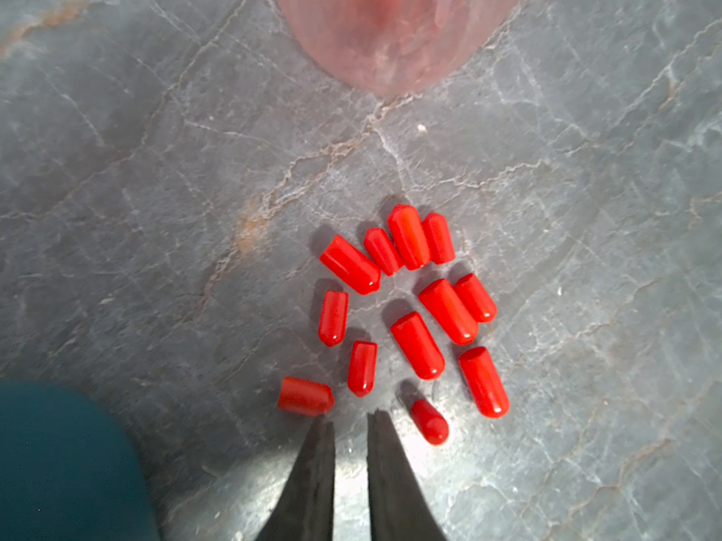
how much to nudge the hand left or right for the translucent pink cup near column 389, row 41
(in centimeters) Leave out the unit. Positive means right.
+1.7
How far in the gripper's pointing direction does the translucent pink cup near column 389, row 41 lie beyond the fingertips, in centimeters? Leave out the unit.
8.2
